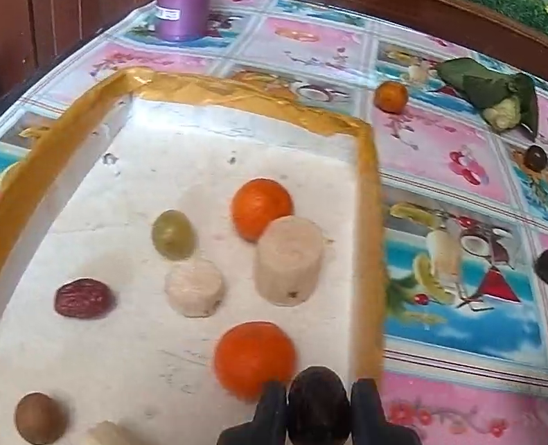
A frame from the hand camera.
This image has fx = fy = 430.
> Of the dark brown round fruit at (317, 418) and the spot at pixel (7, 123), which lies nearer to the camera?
the dark brown round fruit at (317, 418)
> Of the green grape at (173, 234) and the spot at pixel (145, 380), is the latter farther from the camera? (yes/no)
no
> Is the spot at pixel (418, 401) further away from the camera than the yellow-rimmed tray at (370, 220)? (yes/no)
no
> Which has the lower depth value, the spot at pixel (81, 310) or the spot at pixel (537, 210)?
the spot at pixel (81, 310)
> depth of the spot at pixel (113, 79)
approx. 10.4 inches
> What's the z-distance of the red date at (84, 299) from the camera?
approx. 7.3 inches
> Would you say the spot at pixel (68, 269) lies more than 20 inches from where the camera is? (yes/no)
no
